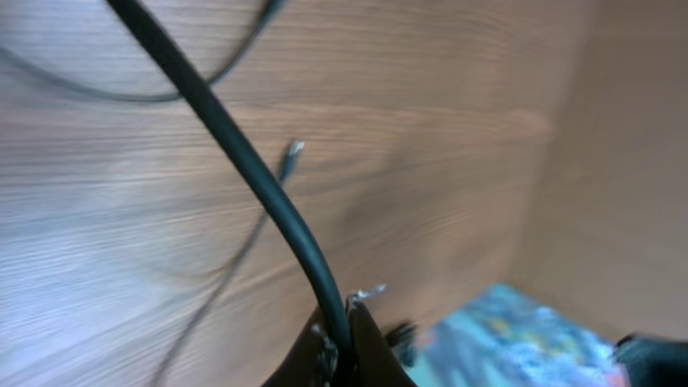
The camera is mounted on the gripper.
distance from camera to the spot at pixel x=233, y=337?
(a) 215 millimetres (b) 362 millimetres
(b) 362 millimetres
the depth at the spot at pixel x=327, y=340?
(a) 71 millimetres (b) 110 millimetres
(a) 71 millimetres
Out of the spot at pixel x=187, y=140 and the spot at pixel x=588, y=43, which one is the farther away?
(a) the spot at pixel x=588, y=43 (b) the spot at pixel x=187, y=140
(a) the spot at pixel x=588, y=43
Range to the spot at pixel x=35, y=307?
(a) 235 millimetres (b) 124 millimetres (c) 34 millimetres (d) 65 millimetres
(a) 235 millimetres
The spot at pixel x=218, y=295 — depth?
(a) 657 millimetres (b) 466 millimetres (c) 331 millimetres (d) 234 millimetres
(c) 331 millimetres
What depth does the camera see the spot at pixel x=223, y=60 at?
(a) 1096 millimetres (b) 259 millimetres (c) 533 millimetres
(b) 259 millimetres
